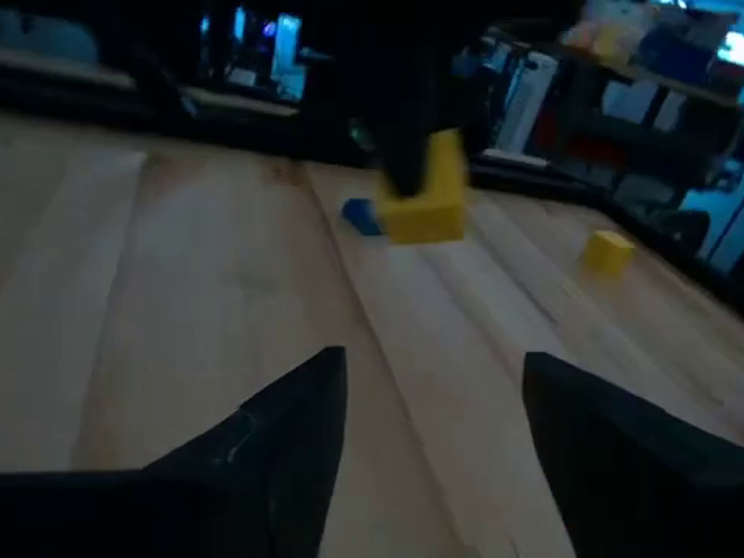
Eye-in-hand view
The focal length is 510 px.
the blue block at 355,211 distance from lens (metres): 0.409
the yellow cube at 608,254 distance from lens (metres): 0.466
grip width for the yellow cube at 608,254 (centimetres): 3.9
